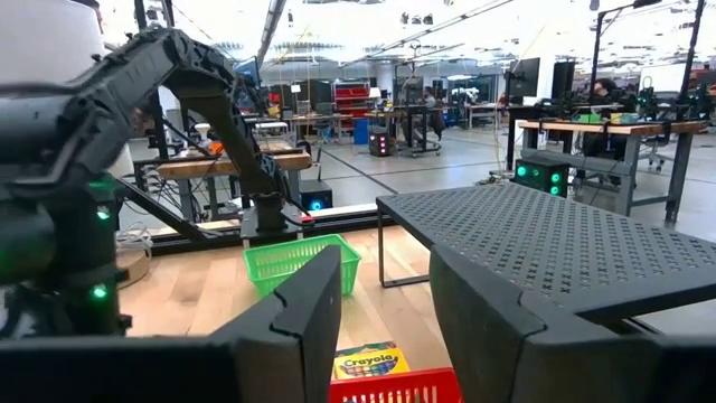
Input: Estimate the distance between the camera and the spot at pixel [386, 316].
Output: 46 cm
Input: For this image, determine the depth of the spot at pixel [210, 315].
Output: 49 cm
Input: Find out if the spot at pixel [650, 109] is farther than 100 cm from the camera
Reply YES or NO.
Output: YES
Input: Camera distance of the spot at pixel [357, 62]?
Output: 508 cm
